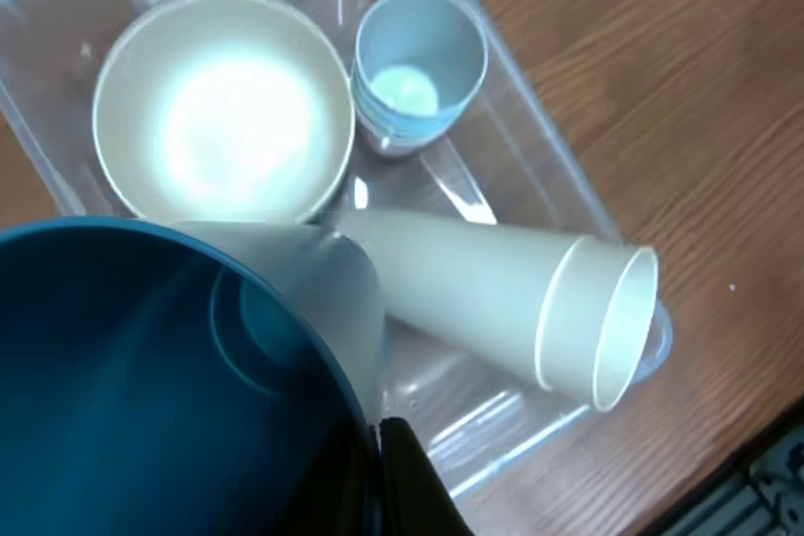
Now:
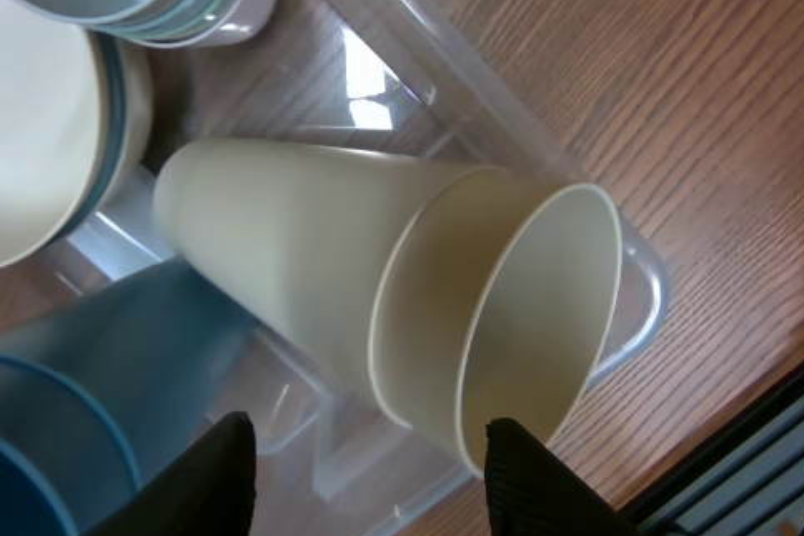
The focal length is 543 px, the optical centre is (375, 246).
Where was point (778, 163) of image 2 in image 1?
[708, 316]
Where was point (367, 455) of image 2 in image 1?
hidden
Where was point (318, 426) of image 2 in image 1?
hidden
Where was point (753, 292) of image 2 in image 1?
[690, 403]
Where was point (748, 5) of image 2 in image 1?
[694, 216]
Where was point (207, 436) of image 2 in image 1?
on the gripper
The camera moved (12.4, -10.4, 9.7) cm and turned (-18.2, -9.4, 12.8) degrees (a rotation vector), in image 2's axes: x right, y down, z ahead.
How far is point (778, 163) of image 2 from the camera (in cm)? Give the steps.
Match in image 1: (708, 316)
Lens distortion: small
Without the rotation = (708, 316) rotated by (18.2, 9.4, -12.8) degrees = (848, 40)
Disparity in y = 40 - 163 = -123 px
Pixels from centre = 40 - 246 = -206 px
Depth = (focal length * move down - pixels from centre * move ahead) / disparity = (543 * (-10.4) - (-206) * 9.7) / (-123) = (-5647.2 - (-1998.2)) / (-123) = -3649 / (-123) = 29.7 cm
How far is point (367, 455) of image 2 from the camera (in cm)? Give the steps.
Match in image 1: hidden, so can't triangulate
Depth by eye ~ 36.4 cm
